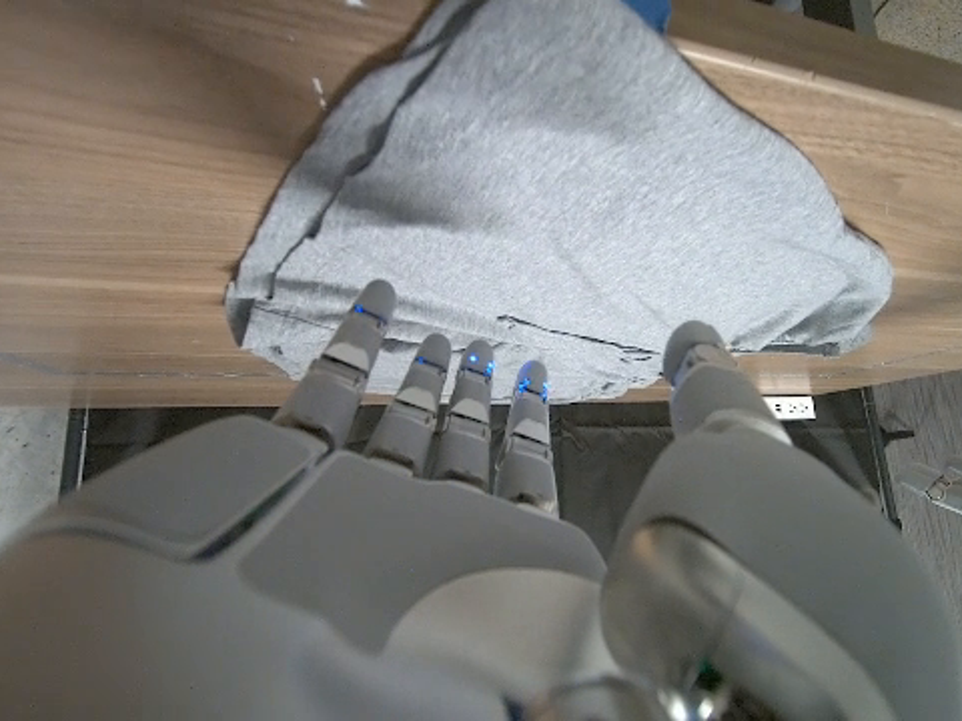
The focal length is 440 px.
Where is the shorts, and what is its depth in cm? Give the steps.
Position in the image: (552, 191)
Endpoints: (273, 201), (834, 201)
Size in the image = 834 - 273 = 561 px
Real size ~ 25.7 cm
Distance from the camera = focal length * real size / size in the image = 440 * 25.7 / 561 = 20.2 cm
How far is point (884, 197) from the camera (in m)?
0.219
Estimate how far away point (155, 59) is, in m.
0.130
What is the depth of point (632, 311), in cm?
33.6
